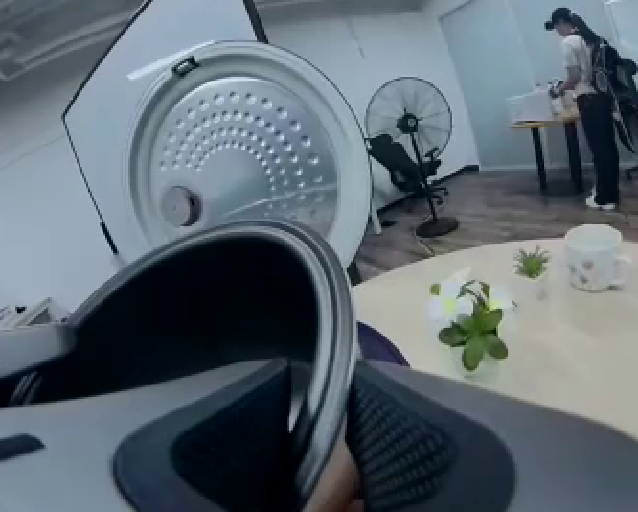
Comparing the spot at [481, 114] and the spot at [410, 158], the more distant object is the spot at [481, 114].
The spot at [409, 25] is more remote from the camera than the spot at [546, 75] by 80 centimeters.
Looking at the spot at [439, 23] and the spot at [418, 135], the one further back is the spot at [439, 23].
